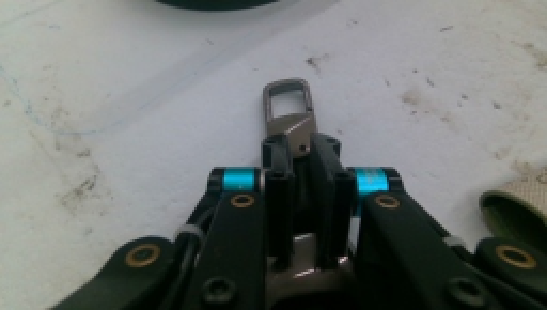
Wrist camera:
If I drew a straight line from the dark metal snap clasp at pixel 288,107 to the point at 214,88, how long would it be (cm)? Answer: Close to 3.8 centimetres.
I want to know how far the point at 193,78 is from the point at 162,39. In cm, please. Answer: Roughly 3.8 centimetres.
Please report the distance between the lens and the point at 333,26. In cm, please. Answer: Roughly 15.9 centimetres.
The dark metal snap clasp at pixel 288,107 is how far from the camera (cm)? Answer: 13.2 centimetres or so.
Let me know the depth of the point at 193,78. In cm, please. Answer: The camera is 14.3 centimetres from the point at 193,78.
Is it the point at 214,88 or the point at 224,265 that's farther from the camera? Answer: The point at 214,88 is further.
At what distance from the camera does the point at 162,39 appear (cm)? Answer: Roughly 15.8 centimetres from the viewpoint.
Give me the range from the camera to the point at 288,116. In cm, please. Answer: Depth: 10.9 centimetres.
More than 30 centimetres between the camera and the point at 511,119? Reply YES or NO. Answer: NO
